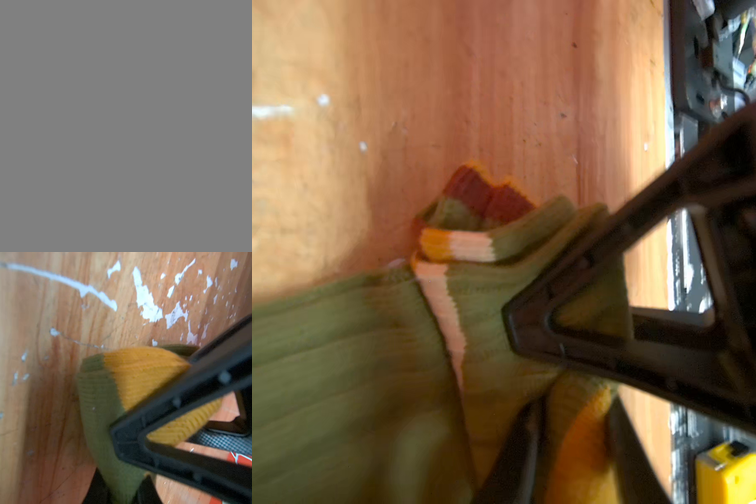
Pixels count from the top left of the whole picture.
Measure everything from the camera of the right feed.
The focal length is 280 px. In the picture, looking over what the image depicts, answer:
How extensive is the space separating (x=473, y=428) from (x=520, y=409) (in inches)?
0.75

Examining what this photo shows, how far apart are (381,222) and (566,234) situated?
60 millimetres

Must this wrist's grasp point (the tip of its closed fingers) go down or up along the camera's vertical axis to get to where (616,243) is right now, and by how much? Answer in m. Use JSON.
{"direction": "up", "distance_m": 0.050}

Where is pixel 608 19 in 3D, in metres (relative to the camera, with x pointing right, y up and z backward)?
(0.057, 0.120, -0.143)

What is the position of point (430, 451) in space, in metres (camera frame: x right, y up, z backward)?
(-0.022, -0.061, -0.103)

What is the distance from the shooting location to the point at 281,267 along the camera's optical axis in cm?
9.3

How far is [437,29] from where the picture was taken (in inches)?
4.35

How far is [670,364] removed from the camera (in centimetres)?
6.3

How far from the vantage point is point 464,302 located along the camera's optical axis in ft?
0.31

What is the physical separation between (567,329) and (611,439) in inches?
1.12

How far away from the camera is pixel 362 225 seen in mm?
100

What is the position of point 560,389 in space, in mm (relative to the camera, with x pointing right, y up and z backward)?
(18, -40, -88)

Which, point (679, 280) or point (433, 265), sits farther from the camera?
point (679, 280)

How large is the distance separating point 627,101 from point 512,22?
7.1cm

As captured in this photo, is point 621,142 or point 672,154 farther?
point 672,154

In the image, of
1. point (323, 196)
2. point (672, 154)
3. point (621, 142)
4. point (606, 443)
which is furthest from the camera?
point (672, 154)

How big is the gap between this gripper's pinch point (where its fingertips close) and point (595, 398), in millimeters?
16

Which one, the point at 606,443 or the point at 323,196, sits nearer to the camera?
the point at 606,443

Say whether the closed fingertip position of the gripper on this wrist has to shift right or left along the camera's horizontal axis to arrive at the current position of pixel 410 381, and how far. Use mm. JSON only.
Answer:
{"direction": "left", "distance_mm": 50}

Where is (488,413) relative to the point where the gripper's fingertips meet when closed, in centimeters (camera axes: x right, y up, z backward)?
(-2.5, -0.2, -0.5)

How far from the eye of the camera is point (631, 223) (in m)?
0.06

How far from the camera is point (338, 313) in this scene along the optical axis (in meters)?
0.10

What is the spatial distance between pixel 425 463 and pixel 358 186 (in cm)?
8.5

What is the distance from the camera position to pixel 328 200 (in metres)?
0.10

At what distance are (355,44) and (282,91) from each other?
2.5 cm

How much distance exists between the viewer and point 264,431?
0.09 m

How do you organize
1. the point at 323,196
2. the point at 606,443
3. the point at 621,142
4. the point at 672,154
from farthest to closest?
the point at 672,154 → the point at 621,142 → the point at 323,196 → the point at 606,443
